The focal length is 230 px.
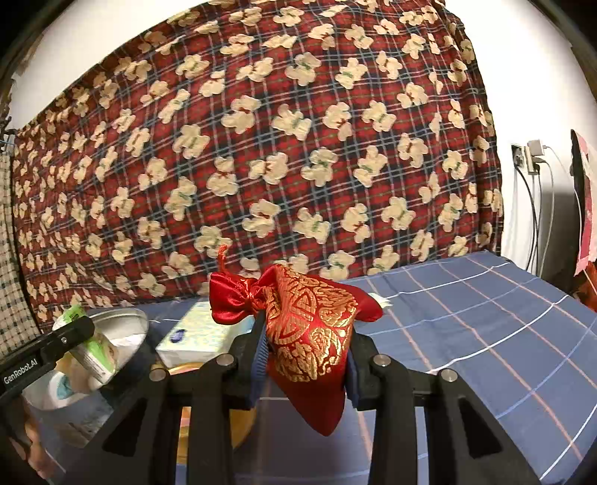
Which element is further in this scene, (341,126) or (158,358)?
(341,126)

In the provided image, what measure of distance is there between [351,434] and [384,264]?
1.270ft

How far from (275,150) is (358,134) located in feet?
0.55

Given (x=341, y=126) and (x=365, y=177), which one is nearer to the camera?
(x=341, y=126)

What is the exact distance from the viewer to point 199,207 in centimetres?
41.1

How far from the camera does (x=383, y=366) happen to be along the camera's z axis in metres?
0.07

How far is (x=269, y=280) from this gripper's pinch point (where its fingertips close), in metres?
0.03

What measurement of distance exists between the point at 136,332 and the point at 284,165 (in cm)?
42.2

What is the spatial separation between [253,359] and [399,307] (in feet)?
1.04

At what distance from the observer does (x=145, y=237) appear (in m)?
0.42

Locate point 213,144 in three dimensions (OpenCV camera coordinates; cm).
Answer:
(-16.5, -21.2, 37.2)

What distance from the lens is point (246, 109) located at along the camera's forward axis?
35.6 centimetres

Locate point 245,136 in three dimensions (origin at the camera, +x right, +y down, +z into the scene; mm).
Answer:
(-103, -224, 376)

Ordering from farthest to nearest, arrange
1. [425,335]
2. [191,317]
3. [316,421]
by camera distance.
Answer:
1. [191,317]
2. [425,335]
3. [316,421]

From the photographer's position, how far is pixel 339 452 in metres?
0.14

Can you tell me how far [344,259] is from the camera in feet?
1.57

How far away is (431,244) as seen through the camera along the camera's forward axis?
0.47 meters

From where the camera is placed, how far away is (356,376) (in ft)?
0.24

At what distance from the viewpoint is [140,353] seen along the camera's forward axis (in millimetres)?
200

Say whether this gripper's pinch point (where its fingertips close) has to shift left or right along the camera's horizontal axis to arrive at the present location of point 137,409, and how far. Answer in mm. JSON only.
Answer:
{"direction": "left", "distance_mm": 52}

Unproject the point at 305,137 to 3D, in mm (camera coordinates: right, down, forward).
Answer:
(9, -226, 392)

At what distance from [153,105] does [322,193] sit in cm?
43.5

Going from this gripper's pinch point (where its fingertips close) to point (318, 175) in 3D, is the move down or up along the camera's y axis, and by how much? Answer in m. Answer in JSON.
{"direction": "up", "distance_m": 0.192}

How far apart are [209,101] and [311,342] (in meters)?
0.46

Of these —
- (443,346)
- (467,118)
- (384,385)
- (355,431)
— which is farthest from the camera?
(467,118)

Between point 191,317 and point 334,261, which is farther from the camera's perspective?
point 334,261

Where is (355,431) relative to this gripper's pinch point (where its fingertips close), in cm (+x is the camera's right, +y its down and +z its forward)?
(4.6, 11.7, 2.6)
